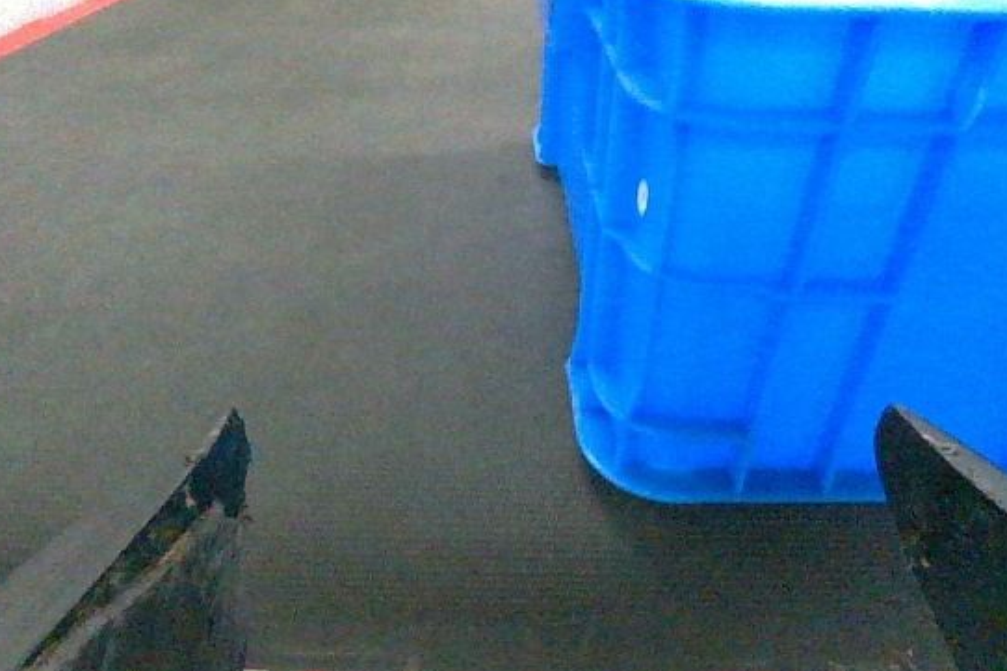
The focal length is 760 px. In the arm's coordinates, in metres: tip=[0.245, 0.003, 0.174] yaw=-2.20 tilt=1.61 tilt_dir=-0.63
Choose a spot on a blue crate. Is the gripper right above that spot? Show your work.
Blue crate: at (807, 131)
Spot straight below the gripper: below the image
Gap right in the image ≈ 0.065 m
Gap up in the image ≈ 0.097 m
Image right, in the arm's axes = (cos(yaw), sin(yaw)) = (cos(-2.20), sin(-2.20)) = (-0.589, -0.808)
Image up, in the arm's axes = (-sin(yaw), cos(yaw)) = (0.808, -0.589)
Move = gap right * image right + gap up * image up = 0.065 * (-0.589, -0.808) + 0.097 * (0.808, -0.589) = (0.040, -0.110) m
Target = tip + move = (0.245, 0.003) + (0.040, -0.110) = (0.285, -0.107) m
Distance to move = sqrt(0.040^2 + (-0.110)^2) = 0.117 m
Lined up (within 0.02 m)? 0.117 >= 0.02, so no
